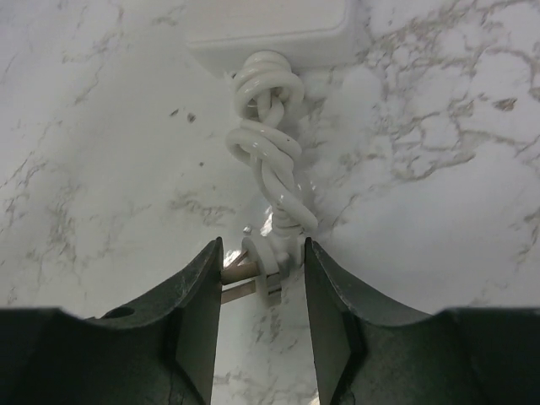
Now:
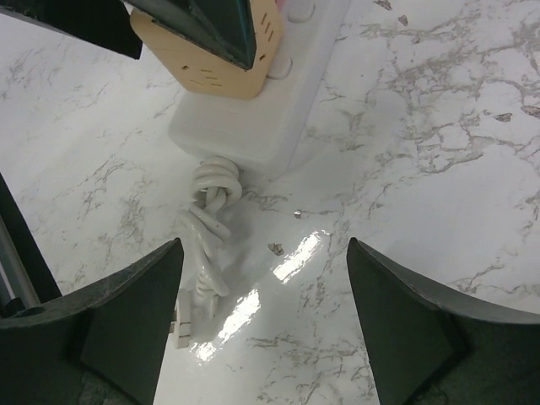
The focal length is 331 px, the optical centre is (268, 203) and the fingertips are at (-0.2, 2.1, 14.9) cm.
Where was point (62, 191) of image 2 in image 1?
out of view
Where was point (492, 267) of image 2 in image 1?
[476, 301]
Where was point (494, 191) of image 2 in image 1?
[484, 205]
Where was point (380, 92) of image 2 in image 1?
[347, 68]
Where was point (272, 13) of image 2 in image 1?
out of view
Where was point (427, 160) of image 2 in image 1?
[404, 163]
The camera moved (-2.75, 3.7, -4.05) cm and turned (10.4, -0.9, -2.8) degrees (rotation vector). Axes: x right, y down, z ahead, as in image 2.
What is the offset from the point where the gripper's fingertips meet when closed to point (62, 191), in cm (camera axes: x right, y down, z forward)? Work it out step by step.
Same point in image 1: out of view, so can't triangulate
Estimated depth ≈ 26.5 cm
Right of the camera ≈ -16.8 cm
Down from the camera ≈ -0.9 cm
From the fingertips = (right, down, depth) - fingertips = (-16.8, -0.9, 26.5) - (-0.2, 2.1, 14.9) = (-16.6, -3.0, 11.6) cm
Would closing now pinch that exact spot? no
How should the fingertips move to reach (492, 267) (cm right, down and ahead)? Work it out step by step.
Same point in image 1: (476, 301)
Lens distortion: small
Without the rotation = (476, 301) rotated by (-10.4, 0.9, 2.8) degrees = (493, 384)
Shift in y = 384 - 267 = 117 px
Pixels from centre = 384 - 203 = 181 px
Depth = (focal length × move down - pixels from centre × move ahead) / shift = (331 × 3.7 - 181 × (-4.05)) / 117 = (1224.7 - (-733.05)) / 117 = 1957.75 / 117 = 16.7 cm
Right of the camera = (x - centre x) × depth / focal length = (492 - 268) × 16.7 / 331 = 11.3 cm
Down from the camera = (y - centre y) × depth / focal length = (267 - 203) × 16.7 / 331 = 3.2 cm
From the fingertips = (right, down, depth) - fingertips = (11.3, 3.2, 16.7) - (-0.2, 2.1, 14.9) = (11.5, 1.1, 1.8) cm
Would closing now pinch that exact spot? no
